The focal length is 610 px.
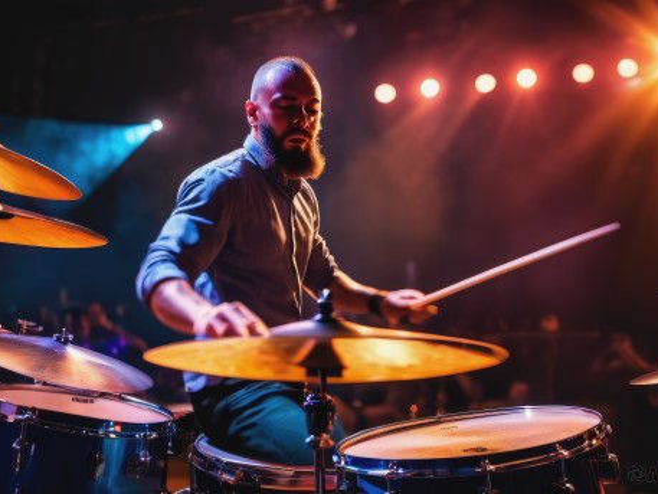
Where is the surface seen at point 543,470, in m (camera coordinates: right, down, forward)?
(0.52, 0.54, 1.49)

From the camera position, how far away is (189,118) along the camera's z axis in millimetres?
6280

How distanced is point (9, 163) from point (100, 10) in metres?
4.25

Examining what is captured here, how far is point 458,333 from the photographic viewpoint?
6212mm

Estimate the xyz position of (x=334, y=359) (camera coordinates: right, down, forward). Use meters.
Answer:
(0.01, 0.25, 1.35)

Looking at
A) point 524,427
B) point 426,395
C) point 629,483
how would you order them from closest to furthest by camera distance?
1. point 524,427
2. point 629,483
3. point 426,395

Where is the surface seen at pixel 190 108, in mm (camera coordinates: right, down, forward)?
(-1418, -1418, 6264)

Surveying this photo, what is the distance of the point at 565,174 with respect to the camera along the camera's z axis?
610 centimetres

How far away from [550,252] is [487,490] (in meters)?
0.71

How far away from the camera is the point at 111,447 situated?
2058 mm

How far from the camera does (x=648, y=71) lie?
5377 mm

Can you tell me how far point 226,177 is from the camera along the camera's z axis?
6.18 feet

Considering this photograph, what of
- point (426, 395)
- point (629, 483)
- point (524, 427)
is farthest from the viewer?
point (426, 395)

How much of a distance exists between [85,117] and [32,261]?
5.01 ft

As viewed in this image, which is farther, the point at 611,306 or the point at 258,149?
the point at 611,306

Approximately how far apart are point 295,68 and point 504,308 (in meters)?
4.86

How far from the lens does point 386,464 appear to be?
4.91ft

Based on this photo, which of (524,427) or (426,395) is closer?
(524,427)

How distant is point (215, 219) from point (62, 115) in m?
4.98

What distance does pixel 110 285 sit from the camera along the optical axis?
20.5 feet

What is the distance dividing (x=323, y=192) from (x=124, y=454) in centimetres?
454

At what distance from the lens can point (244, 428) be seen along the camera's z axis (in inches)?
68.4

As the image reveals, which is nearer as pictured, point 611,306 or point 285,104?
point 285,104
